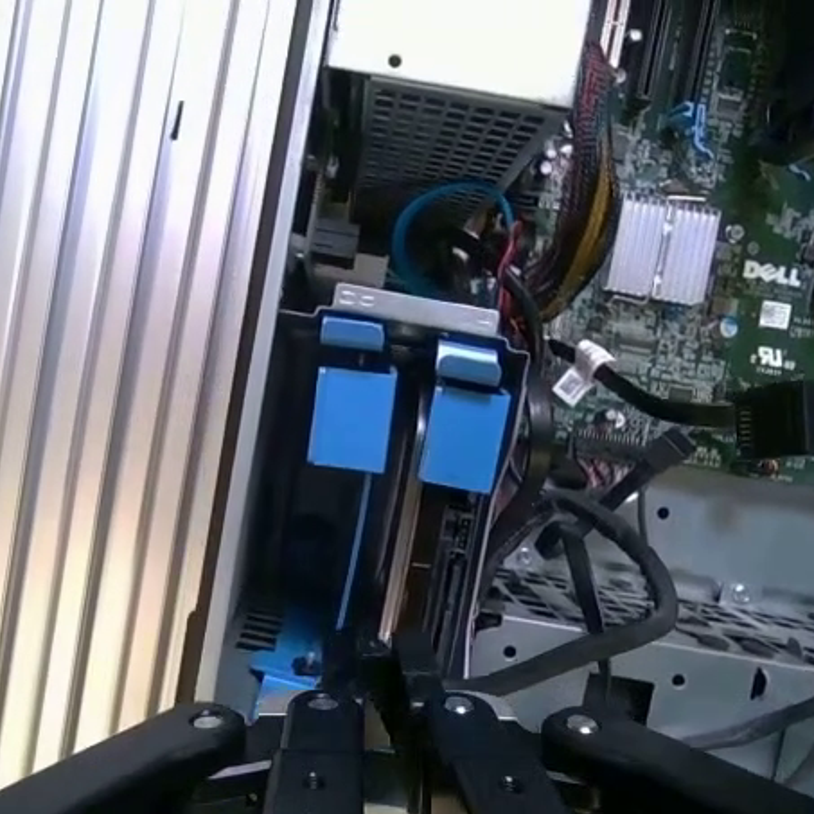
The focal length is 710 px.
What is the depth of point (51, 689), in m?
0.353
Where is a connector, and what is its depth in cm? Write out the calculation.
Location: (780, 417)
Edge pixels: (778, 383), (783, 457)
Apparent size = √((783 − 778)² + (457 − 383)²) = 74 px
Physical size ≈ 1.4 cm
Distance from the camera = focal length × physical size / apparent size = 710 × 1.4 / 74 = 13.4 cm
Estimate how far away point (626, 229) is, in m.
0.306
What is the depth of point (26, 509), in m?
0.347
